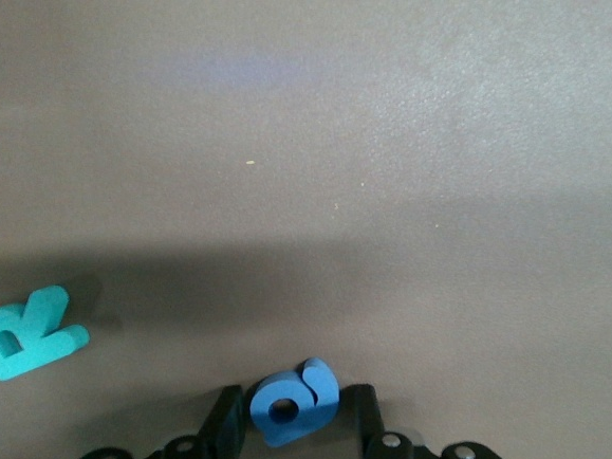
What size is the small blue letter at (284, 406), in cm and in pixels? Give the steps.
Actual size ≈ 3.5 cm
Edges: (251, 421), (338, 384)
Size in pixels = √((338 - 251)² + (421 - 384)²) = 95 px
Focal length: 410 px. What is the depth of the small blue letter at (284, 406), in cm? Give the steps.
Distance from the camera = focal length · actual size / size in pixels = 410 · 3.5 / 95 = 15.1 cm
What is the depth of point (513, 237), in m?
0.145
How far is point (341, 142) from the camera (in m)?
0.141
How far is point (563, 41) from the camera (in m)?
0.135
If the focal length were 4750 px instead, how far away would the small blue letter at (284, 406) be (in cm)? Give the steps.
Distance from the camera = focal length · actual size / size in pixels = 4750 · 3.5 / 95 = 175.0 cm
